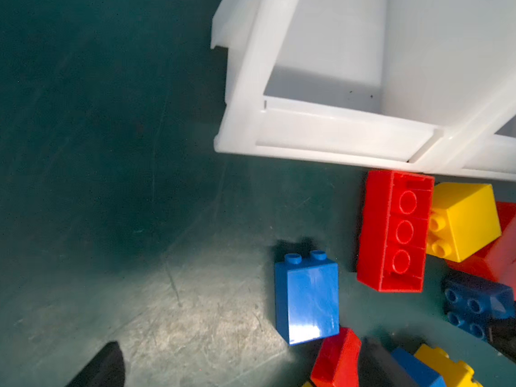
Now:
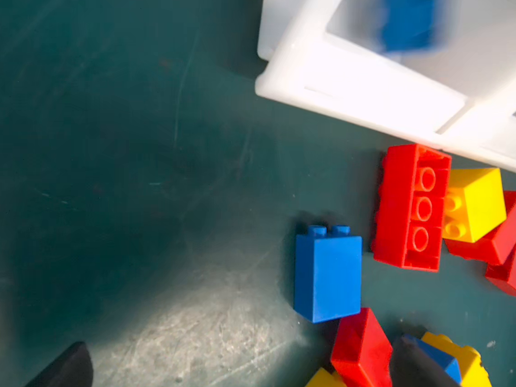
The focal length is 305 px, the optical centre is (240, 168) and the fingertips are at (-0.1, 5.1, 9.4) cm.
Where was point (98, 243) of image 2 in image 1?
[92, 286]
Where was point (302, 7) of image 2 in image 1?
[237, 80]
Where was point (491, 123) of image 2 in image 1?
[469, 146]
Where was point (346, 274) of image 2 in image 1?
[322, 298]
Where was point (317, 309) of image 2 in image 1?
[293, 332]
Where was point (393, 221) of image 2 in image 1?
[372, 245]
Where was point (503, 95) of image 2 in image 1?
[474, 121]
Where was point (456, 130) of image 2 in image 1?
[430, 157]
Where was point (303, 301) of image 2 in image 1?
[282, 323]
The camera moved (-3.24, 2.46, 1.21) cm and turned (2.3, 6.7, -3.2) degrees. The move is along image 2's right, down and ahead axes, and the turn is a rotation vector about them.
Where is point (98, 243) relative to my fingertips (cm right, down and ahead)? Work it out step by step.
In image 1: (92, 286)
Lens distortion: small
Corrected for the turn = (92, 286) rotated by (-2.3, -6.7, 3.2) degrees = (35, 299)
Disparity in x = 35 - 98 = -63 px
Pixels from centre = 35 - 240 = -205 px
Depth = (focal length · move right - pixels from centre · move ahead) / disparity = (305 · (-3.24) - (-205) · 1.21) / (-63) = (-988.2 - (-248.05)) / (-63) = -740.15 / (-63) = 11.7 cm
Right of the camera ≈ -5.5 cm
Down from the camera ≈ 2.6 cm
Offset = (right, down, depth) - fingertips = (-5.5, 2.6, 11.7) - (-0.1, 5.1, 9.4) = (-5.4, -2.5, 2.3) cm
Would closing now pinch that exact spot? no
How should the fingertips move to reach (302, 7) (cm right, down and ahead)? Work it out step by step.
In image 1: (237, 80)
Lens distortion: small
Corrected for the turn = (237, 80) rotated by (-2.3, -6.7, 3.2) degrees = (206, 92)
Disparity in x = 206 - 302 = -96 px
Pixels from centre = 206 - 240 = -34 px
Depth = (focal length · move right - pixels from centre · move ahead) / disparity = (305 · (-3.24) - (-34) · 1.21) / (-96) = (-988.2 - (-41.14)) / (-96) = -947.06 / (-96) = 9.9 cm
Right of the camera ≈ 2.0 cm
Down from the camera ≈ -4.9 cm
Offset = (right, down, depth) - fingertips = (2.0, -4.9, 9.9) - (-0.1, 5.1, 9.4) = (2.1, -10.0, 0.5) cm
Would closing now pinch that exact spot? no
